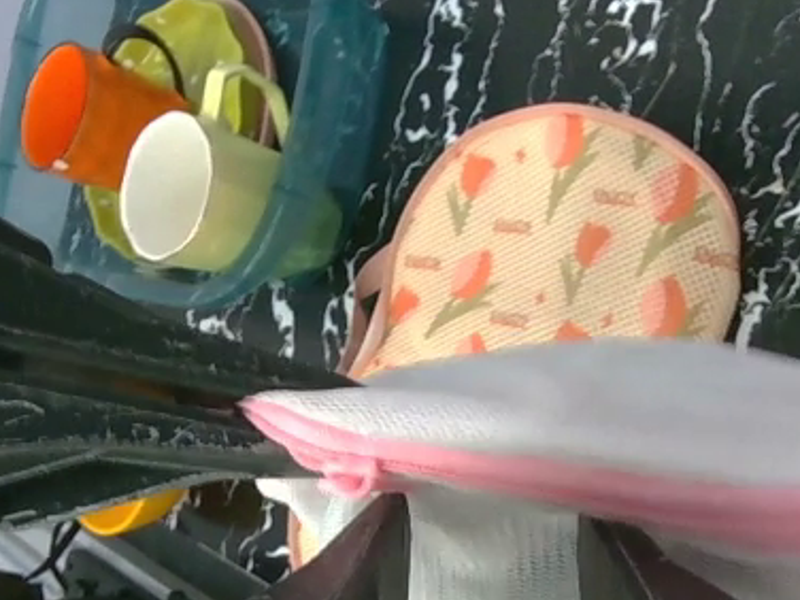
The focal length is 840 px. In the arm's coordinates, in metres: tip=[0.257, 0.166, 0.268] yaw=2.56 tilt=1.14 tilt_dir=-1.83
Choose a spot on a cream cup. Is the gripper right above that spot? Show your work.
Cream cup: pixel (194, 186)
Going straight down, the gripper lands at: (494, 505)
Offset right in the image ≈ -0.286 m
Offset up in the image ≈ 0.183 m
Image right, in the arm's axes = (cos(yaw), sin(yaw)) = (cos(2.56), sin(2.56)) = (-0.836, 0.549)
Image up, in the arm's axes = (-sin(yaw), cos(yaw)) = (-0.549, -0.836)
Move = offset right * image right + offset up * image up = -0.286 * (-0.836, 0.549) + 0.183 * (-0.549, -0.836) = (0.139, -0.310) m
Target = tip + move = (0.257, 0.166) + (0.139, -0.310) = (0.396, -0.144) m
Length of the move = sqrt(0.139^2 + (-0.310)^2) = 0.340 m
Lined up (within 0.02 m)? 0.340 >= 0.02, so no
